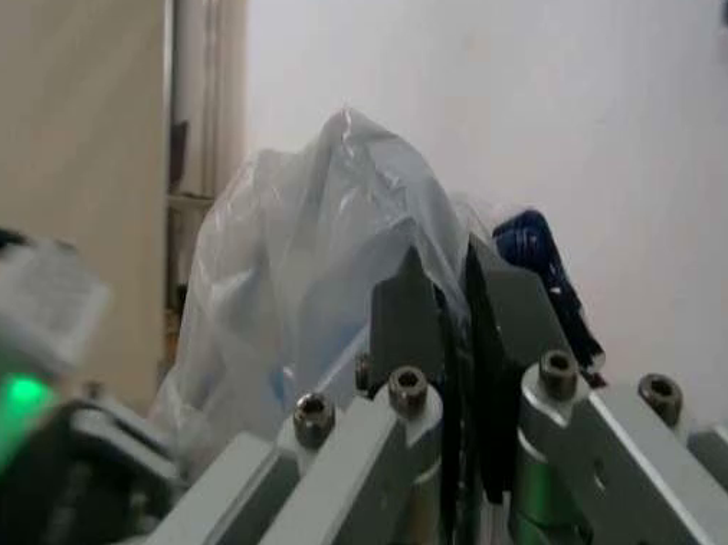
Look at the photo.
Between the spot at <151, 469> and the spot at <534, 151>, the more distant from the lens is the spot at <534, 151>.
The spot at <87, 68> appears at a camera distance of 71.7 inches.
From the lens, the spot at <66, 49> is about 70.3 inches away.
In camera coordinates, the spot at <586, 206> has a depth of 17.4 inches.
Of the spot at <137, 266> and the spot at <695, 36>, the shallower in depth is the spot at <695, 36>.
